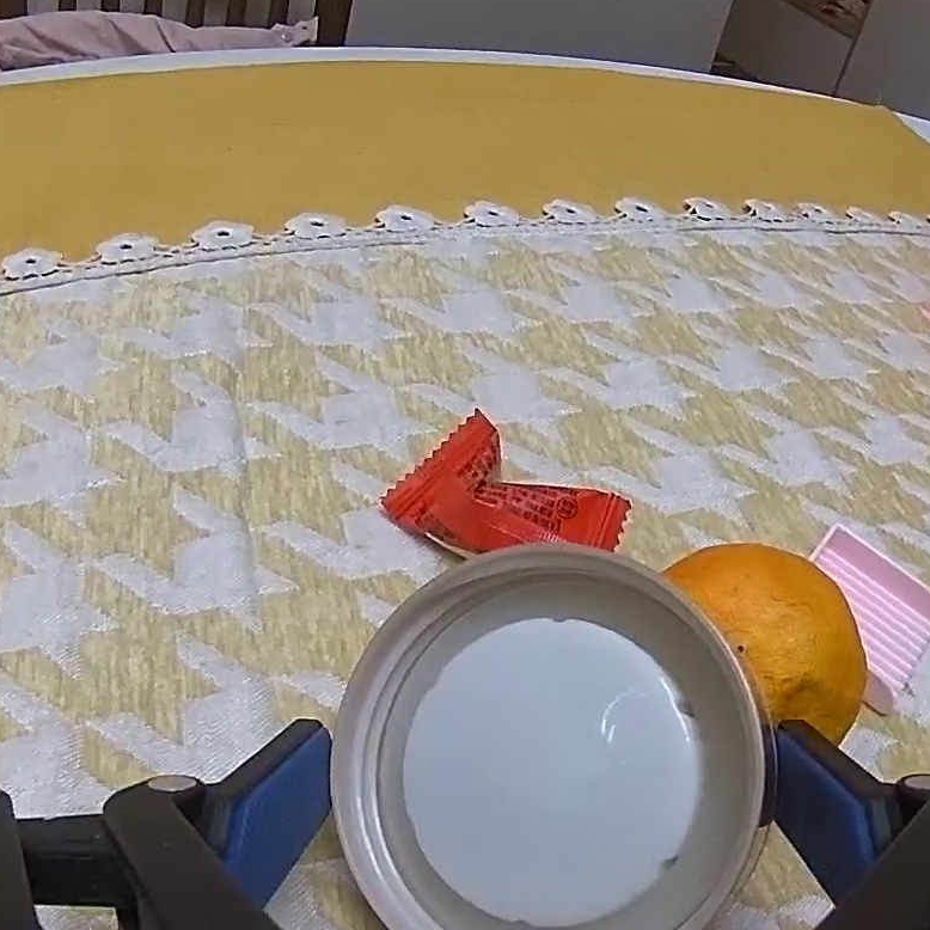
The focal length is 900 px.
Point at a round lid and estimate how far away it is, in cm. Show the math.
Position in the image: (548, 747)
Edge pixels: (332, 765), (768, 765)
Apparent span = 768 - 332 = 436 px
True span ≈ 6.9 cm
Depth = focal length * true span / apparent span = 900 * 6.9 / 436 = 14.2 cm
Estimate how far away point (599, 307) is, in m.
0.313
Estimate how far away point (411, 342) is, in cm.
27.7
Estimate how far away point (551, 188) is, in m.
0.370
